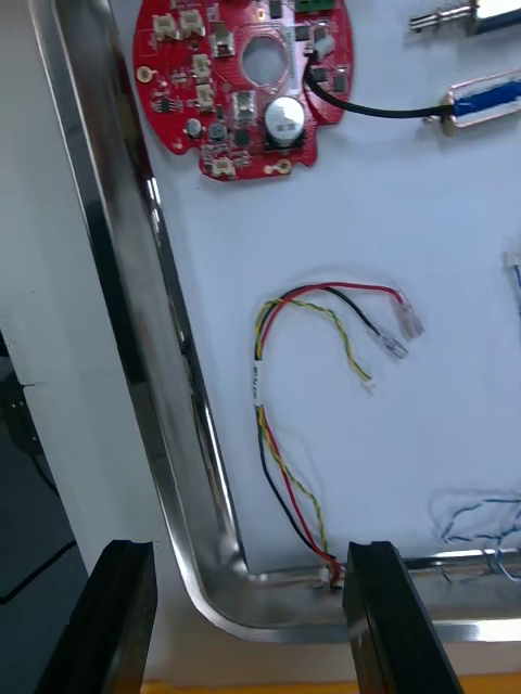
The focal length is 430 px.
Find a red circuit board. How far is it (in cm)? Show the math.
Location: (170, 68)
Edge pixels: (138, 90), (350, 90)
Size in pixels = 350 - 138 = 212 px
Physical size ≈ 8.8 cm
Distance from the camera = focal length · physical size / size in pixels = 430 · 8.8 / 212 = 17.8 cm
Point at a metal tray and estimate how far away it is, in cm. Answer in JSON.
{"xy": [84, 61], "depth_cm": 17.0}
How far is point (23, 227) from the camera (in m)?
0.215
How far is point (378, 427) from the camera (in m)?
0.210
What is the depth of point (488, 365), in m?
0.195
